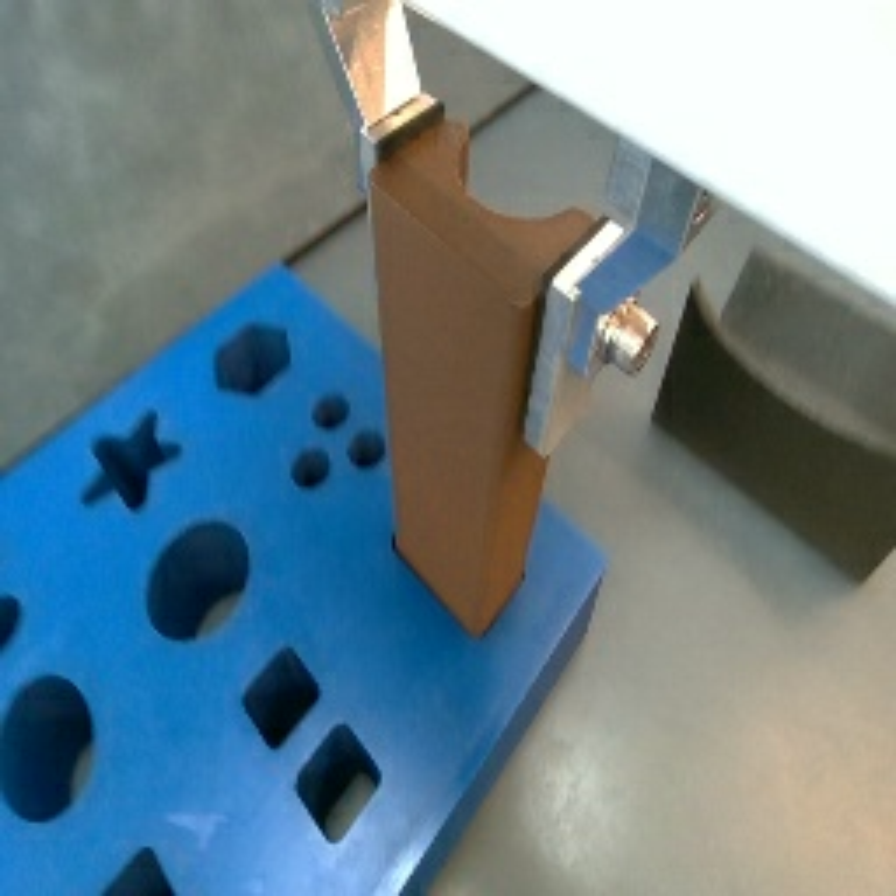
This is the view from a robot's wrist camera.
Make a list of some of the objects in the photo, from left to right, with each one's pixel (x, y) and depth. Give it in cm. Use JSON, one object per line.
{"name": "blue board with holes", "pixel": [222, 673], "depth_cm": 20.7}
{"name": "dark curved block", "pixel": [831, 484], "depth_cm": 25.5}

